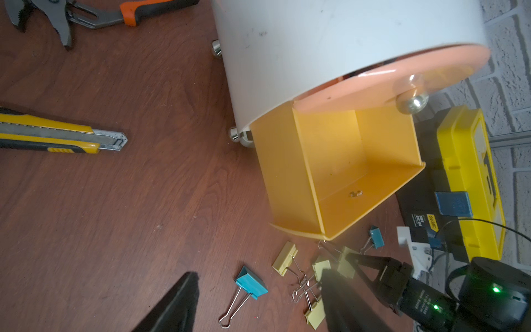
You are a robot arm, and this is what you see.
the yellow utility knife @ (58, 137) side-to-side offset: 20.5 centimetres to the left
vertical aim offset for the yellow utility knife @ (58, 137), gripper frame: 3.1 centimetres up
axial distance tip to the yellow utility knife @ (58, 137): 11.9 centimetres
